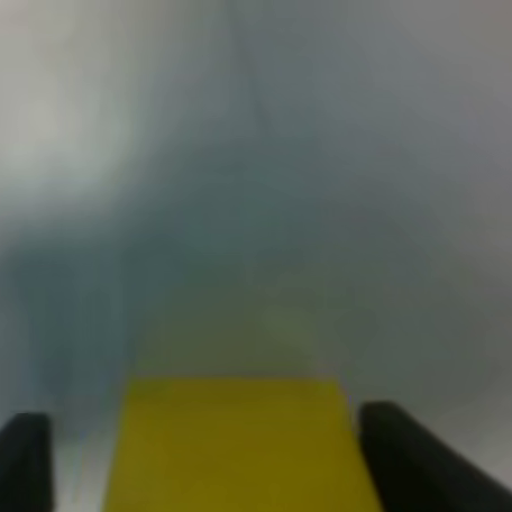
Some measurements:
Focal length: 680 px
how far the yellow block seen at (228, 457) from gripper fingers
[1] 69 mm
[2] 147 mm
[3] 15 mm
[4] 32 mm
3
